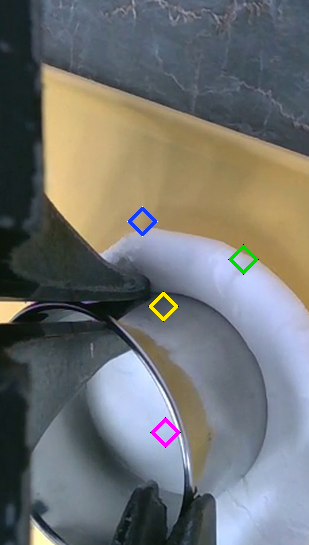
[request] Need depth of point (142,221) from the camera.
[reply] ~15.7 centimetres.
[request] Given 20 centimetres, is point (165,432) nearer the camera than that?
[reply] Yes.
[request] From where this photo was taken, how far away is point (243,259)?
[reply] ~12.5 centimetres.
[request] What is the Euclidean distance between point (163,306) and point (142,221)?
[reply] ~3.6 centimetres.
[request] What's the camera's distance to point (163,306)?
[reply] ~13.1 centimetres.
